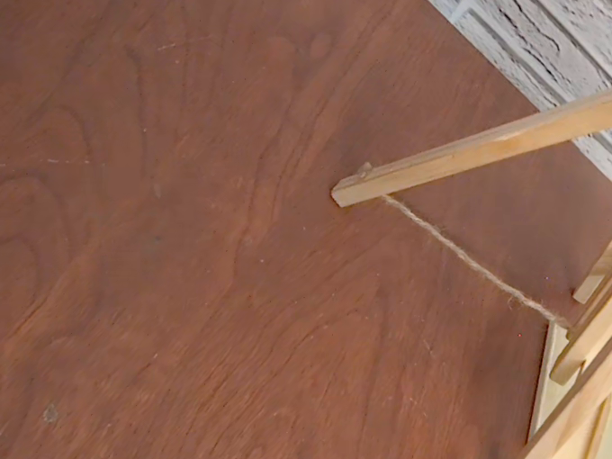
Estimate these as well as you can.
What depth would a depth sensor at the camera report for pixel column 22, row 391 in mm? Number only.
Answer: 310
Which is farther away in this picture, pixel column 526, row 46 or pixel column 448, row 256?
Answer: pixel column 526, row 46
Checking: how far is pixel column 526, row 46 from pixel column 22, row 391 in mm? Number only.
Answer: 415
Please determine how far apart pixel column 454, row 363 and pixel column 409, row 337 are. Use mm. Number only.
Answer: 37
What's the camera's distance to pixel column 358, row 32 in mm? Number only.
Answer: 463
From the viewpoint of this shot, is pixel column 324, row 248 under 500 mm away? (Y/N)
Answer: Y
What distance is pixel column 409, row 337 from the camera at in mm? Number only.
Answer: 385
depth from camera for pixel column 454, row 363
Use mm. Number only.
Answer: 390
